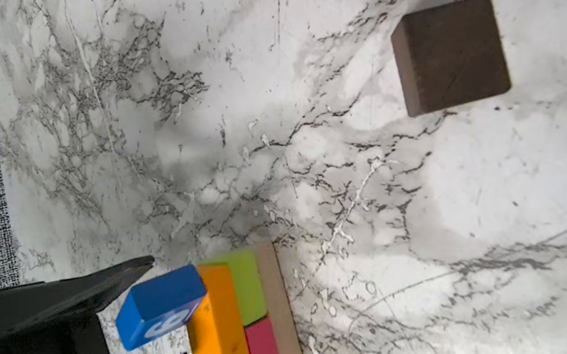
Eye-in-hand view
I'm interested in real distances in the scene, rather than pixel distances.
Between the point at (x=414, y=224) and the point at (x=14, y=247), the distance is 67.2 centimeters.
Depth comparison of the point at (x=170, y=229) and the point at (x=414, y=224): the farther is the point at (x=170, y=229).
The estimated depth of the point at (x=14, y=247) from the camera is 70.1 centimeters.
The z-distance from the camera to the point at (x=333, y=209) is 21.2 centimeters.
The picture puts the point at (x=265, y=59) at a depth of 22.6 centimeters.
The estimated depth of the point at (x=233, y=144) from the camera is 25.9 centimeters.
